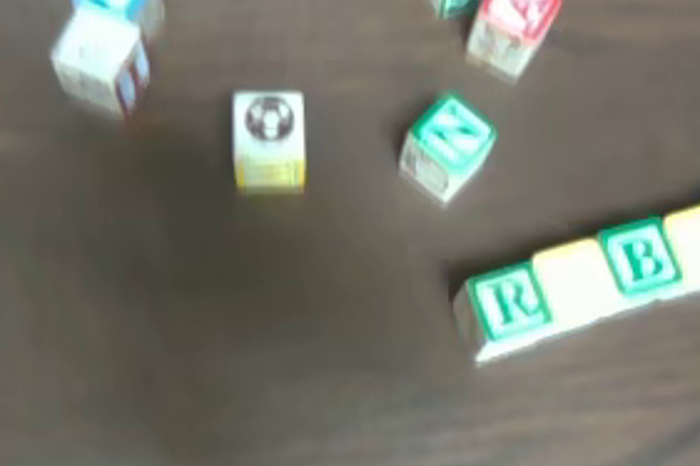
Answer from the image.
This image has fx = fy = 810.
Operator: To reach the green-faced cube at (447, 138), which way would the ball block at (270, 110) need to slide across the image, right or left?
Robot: right
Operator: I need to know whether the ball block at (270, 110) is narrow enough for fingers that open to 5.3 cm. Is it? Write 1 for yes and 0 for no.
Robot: 1
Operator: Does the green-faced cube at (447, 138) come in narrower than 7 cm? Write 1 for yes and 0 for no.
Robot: 1
